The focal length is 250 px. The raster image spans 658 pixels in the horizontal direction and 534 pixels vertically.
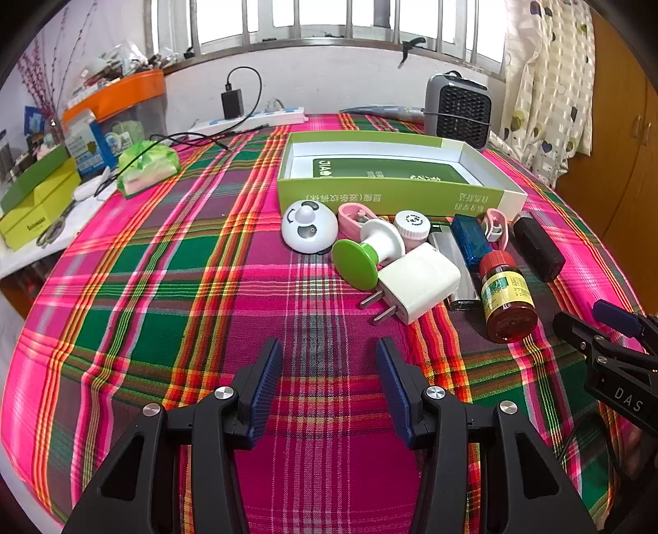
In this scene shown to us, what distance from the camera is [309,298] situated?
148mm

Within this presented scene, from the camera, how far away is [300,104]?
0.58m

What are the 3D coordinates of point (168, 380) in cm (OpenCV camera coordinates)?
(-8.7, 5.5, 11.0)

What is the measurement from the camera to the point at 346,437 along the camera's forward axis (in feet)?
0.31

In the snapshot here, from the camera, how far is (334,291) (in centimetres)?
15.2

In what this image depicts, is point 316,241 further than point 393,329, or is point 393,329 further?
point 316,241

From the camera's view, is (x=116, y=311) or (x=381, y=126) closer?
(x=116, y=311)

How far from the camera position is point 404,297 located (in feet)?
0.41

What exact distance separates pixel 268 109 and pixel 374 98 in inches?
13.12

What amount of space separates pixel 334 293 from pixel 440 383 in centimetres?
7.9

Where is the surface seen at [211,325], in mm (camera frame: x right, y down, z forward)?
(-68, 27, 134)

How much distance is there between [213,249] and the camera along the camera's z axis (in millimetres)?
179

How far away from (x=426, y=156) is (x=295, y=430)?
34.0 centimetres

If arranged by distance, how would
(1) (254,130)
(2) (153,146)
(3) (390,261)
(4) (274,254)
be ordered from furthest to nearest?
(1) (254,130) → (2) (153,146) → (4) (274,254) → (3) (390,261)

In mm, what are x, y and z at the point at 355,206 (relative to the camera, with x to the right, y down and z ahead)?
(20, -55, 185)

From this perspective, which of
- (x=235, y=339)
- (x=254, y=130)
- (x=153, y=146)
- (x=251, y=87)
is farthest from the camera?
(x=251, y=87)

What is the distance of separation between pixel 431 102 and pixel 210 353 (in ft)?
1.36

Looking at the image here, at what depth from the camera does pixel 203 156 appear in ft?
1.09

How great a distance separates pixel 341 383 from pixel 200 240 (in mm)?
156

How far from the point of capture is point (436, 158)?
298 mm

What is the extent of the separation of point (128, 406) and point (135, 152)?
382 mm

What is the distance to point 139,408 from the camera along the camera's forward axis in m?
0.10
